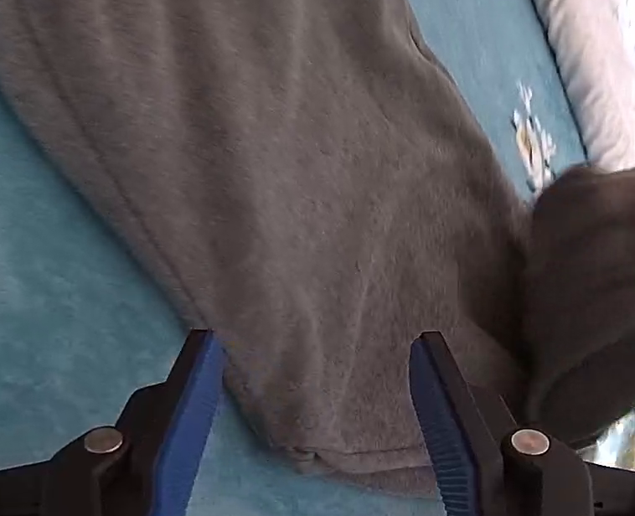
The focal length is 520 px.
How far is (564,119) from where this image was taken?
1.671 feet

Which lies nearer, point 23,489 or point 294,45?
point 23,489

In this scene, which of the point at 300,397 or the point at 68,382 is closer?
the point at 68,382

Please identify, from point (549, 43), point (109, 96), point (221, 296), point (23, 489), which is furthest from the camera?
point (549, 43)

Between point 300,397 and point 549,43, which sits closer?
point 300,397

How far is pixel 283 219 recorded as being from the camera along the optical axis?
20.5 cm

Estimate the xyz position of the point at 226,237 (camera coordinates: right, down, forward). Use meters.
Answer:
(-0.033, -0.007, 0.186)

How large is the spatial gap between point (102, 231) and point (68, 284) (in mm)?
23

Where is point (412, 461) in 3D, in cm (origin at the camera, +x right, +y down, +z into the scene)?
(5.4, 11.7, 27.2)

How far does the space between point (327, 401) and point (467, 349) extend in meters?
0.104

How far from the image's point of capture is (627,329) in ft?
0.713

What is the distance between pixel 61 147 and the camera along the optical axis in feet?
0.499

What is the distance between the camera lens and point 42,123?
14.7 cm

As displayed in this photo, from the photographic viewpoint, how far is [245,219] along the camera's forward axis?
0.618ft

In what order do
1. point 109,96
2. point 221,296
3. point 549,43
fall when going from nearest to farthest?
point 109,96 → point 221,296 → point 549,43

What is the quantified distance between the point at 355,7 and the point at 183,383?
222 mm

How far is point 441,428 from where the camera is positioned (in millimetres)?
92

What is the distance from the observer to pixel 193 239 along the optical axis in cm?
18.1

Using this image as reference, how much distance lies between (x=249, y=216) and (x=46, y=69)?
0.091 m

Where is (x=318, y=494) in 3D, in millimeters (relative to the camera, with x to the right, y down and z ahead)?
(1, 119, 236)

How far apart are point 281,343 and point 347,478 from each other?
96 millimetres

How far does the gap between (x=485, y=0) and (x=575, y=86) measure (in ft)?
0.497

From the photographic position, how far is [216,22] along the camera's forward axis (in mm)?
182
